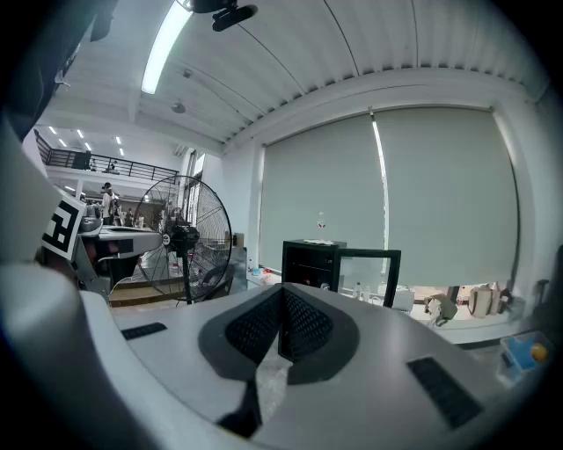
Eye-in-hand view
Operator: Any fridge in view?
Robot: yes
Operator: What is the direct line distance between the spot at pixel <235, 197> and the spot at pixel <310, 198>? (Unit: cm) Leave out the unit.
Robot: 141
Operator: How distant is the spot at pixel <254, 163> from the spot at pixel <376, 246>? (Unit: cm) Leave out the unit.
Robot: 212
